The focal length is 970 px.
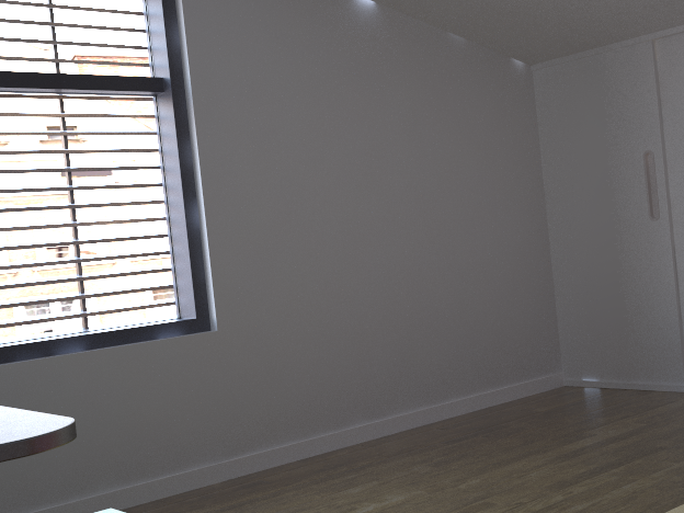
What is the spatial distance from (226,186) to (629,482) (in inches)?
77.3

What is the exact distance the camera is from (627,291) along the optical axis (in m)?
4.86

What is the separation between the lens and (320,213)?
14.1 ft

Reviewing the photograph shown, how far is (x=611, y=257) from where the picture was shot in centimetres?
492

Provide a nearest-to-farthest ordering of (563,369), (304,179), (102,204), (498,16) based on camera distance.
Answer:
1. (102,204)
2. (304,179)
3. (498,16)
4. (563,369)

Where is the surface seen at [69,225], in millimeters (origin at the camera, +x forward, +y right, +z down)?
(3804, -1032, -119)

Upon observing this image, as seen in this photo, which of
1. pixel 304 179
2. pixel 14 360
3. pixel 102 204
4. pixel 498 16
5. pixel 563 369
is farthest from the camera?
pixel 563 369

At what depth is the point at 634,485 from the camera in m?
3.13

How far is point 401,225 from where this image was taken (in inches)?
181

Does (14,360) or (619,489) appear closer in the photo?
(619,489)

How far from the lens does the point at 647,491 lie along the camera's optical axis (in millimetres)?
3037

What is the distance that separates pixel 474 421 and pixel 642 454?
1132mm

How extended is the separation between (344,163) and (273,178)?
0.39 meters

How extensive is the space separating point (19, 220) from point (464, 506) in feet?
6.31

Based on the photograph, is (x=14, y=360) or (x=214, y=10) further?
(x=214, y=10)

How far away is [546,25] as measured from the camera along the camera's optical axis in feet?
15.2

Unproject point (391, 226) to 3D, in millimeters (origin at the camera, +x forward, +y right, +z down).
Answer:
(4554, 236, -141)

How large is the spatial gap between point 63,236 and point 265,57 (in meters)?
1.13

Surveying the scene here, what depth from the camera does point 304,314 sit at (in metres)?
4.22

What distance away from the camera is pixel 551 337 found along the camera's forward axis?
5206 millimetres

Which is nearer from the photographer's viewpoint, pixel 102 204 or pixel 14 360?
pixel 14 360

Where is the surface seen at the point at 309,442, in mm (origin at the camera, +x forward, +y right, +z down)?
(4189, -136, 798)

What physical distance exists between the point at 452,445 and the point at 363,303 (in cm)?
78
